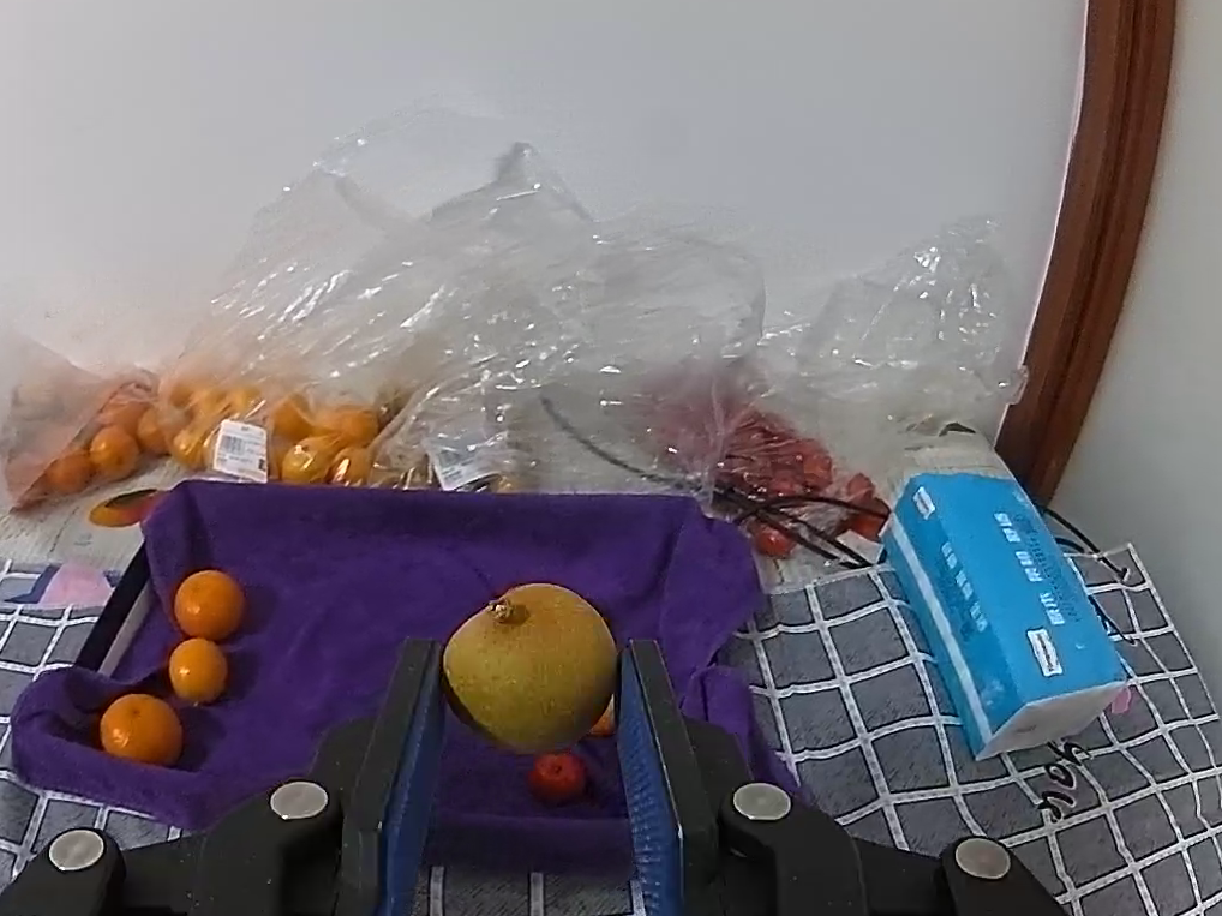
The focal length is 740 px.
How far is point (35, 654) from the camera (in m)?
0.364
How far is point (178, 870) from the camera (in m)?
0.065
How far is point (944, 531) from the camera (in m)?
0.347
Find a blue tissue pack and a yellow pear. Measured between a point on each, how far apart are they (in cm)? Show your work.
Blue tissue pack: at (1004, 610), depth ≈ 30.3 cm
Yellow pear: at (532, 665), depth ≈ 10.6 cm
Gap in the image plane ≈ 23.3 cm
Depth gap = 30.3 - 10.6 = 19.7 cm
Total distance = √(gap in the image plane² + depth gap²) = √(23.3² + 19.7²) = 30.5 cm
